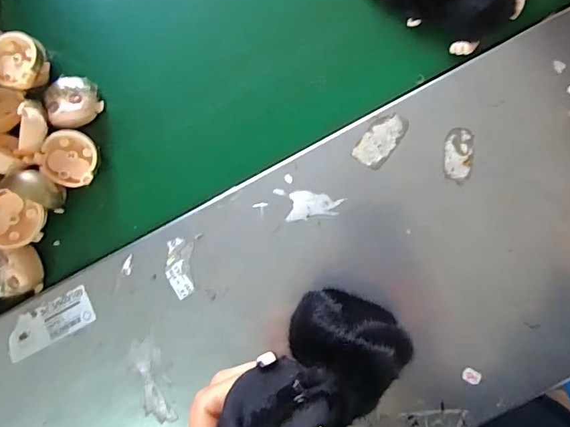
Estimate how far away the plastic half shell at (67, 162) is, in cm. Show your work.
Opposite edges: (34, 159), (100, 159)
Physical size ≈ 5.9 cm
Size in the image = 100 − 34 = 66 px
Focal length ≈ 410 px
Depth = focal length × physical size ÷ size in the image = 410 × 5.9 ÷ 66 = 36.7 cm
